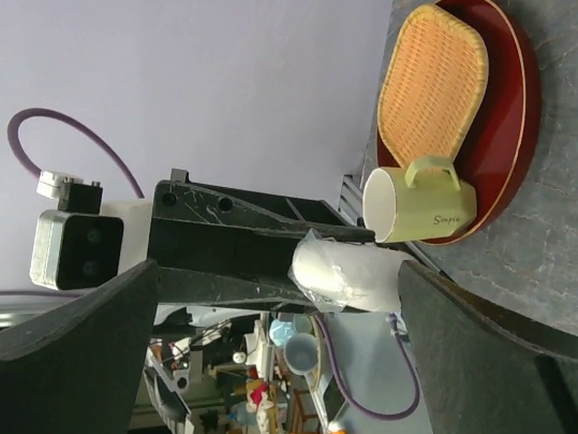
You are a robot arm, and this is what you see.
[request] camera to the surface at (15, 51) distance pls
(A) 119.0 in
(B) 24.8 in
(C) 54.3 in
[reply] B
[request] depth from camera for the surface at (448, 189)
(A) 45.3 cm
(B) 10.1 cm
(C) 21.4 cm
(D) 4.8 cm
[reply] A
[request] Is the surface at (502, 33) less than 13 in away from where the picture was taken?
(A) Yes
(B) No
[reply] B
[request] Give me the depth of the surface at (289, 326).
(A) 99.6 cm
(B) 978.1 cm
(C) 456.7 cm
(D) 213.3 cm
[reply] A
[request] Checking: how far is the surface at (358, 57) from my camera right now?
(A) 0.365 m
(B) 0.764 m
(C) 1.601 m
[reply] B
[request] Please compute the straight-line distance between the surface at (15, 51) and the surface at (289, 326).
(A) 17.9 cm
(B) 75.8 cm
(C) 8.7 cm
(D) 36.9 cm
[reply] B
